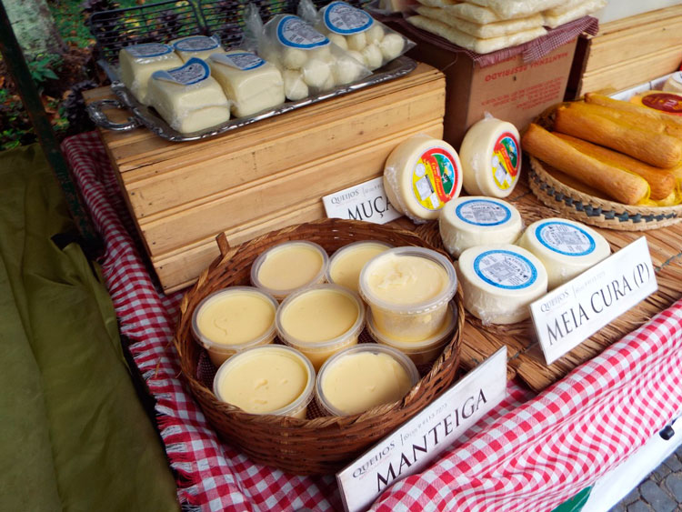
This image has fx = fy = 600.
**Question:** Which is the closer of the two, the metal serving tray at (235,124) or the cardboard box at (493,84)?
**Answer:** the metal serving tray

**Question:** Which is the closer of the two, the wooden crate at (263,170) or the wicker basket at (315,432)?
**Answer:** the wicker basket

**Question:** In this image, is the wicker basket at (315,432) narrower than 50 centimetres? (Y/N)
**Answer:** Y

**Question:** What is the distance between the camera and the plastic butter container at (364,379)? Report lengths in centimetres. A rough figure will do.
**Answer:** approximately 69 centimetres

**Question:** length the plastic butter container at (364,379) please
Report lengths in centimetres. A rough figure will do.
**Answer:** approximately 12 centimetres

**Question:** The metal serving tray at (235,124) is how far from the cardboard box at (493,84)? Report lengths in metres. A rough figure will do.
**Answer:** approximately 0.43 metres

